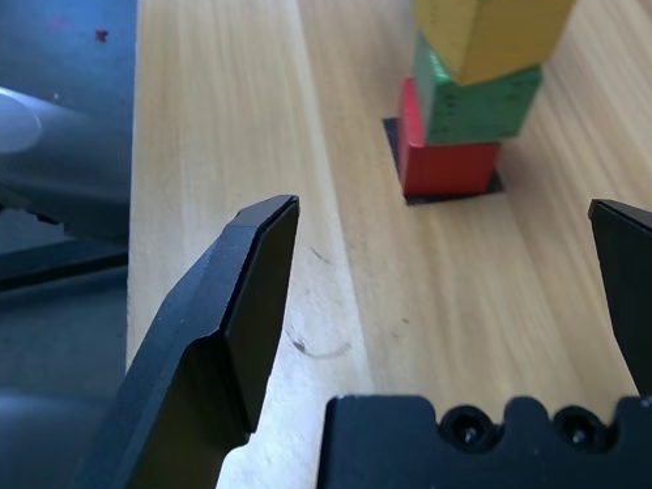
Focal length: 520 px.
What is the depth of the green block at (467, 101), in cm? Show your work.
Physical span ≈ 4.3 cm
Edge pixels: (416, 88), (525, 117)
Span in pixels = √((525 − 416)² + (117 − 88)²) = 113 px
Depth = focal length × physical span ÷ span in pixels = 520 × 4.3 ÷ 113 = 19.8 cm
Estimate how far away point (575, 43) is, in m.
0.301
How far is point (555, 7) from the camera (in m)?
0.156
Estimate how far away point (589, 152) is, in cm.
25.8
